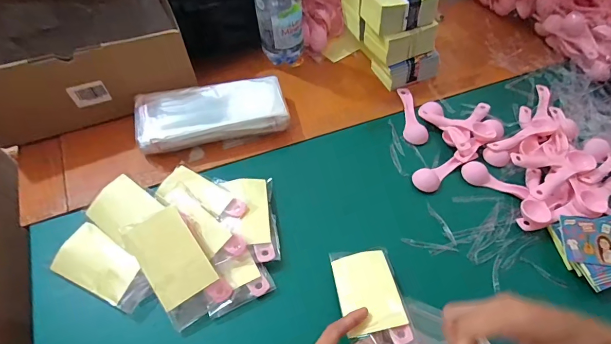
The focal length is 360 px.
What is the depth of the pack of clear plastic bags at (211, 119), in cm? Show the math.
Opposite edges: (134, 126), (286, 104)
Physical span across the line of sight ≈ 20.5 cm
Span in the image = √((286 − 134)² + (126 − 104)²) = 154 px
Depth = focal length × physical span ÷ span in the image = 360 × 20.5 ÷ 154 = 47.9 cm
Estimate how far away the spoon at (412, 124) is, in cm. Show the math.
Opposite edges: (407, 87), (414, 145)
Physical span across the line of sight ≈ 8.8 cm
Span in the image = √((414 − 407)² + (145 − 87)²) = 58 px
Depth = focal length × physical span ÷ span in the image = 360 × 8.8 ÷ 58 = 54.6 cm
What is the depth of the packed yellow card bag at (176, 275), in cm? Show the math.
Opposite edges: (145, 219), (204, 314)
Physical span across the line of sight ≈ 11.6 cm
Span in the image = √((204 − 145)² + (314 − 219)²) = 112 px
Depth = focal length × physical span ÷ span in the image = 360 × 11.6 ÷ 112 = 37.3 cm
